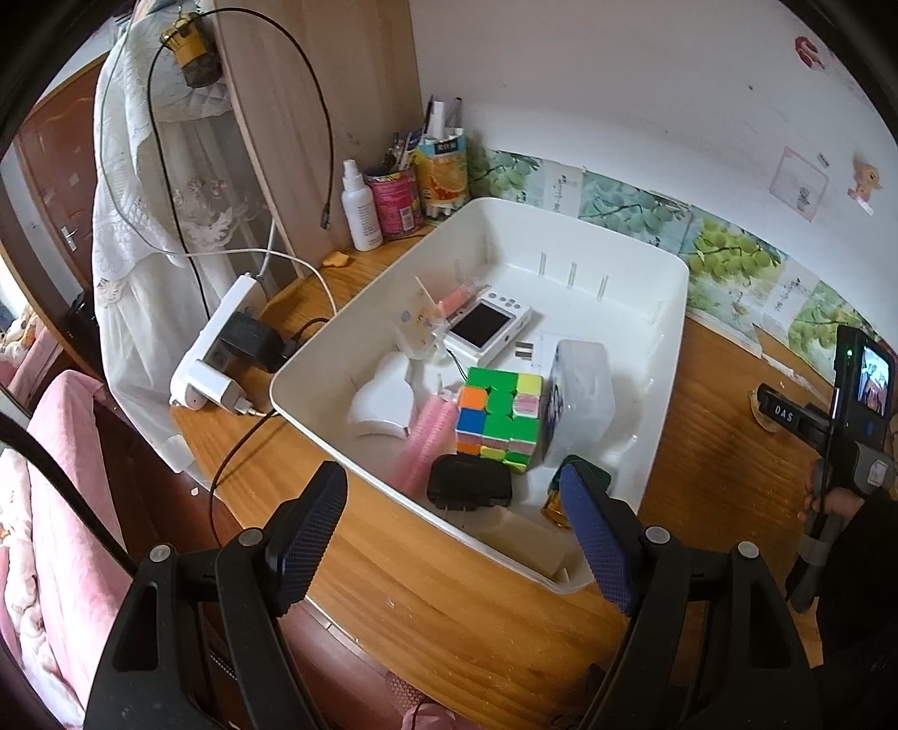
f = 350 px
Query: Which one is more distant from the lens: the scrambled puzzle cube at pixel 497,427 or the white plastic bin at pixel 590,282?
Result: white plastic bin
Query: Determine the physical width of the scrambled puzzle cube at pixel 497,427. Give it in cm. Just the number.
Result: 5.3
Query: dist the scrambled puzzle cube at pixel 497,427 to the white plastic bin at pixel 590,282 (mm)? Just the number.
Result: 233
